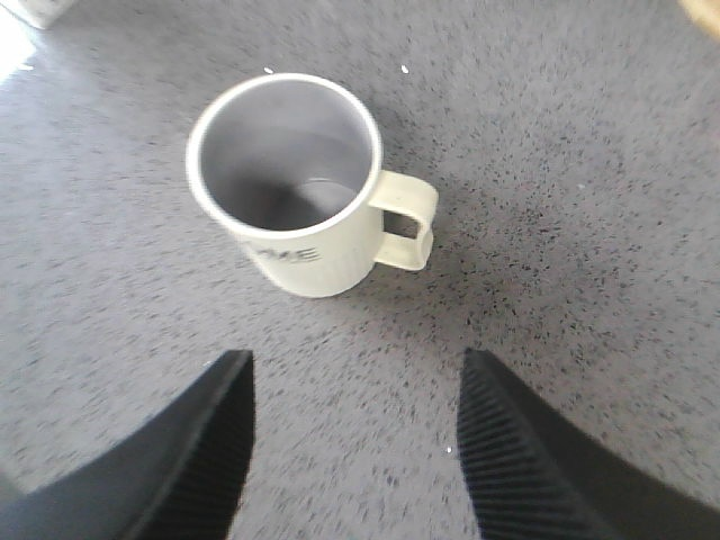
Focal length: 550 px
- What's the range from the camera to the spot at pixel (80, 366)?
- I'd say 32 cm.
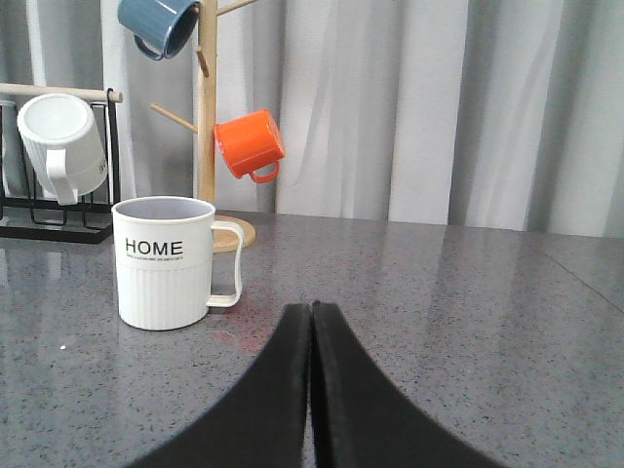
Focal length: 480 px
- What's the range from the camera to the spot at pixel (77, 131)?
- I'd say 54 cm.
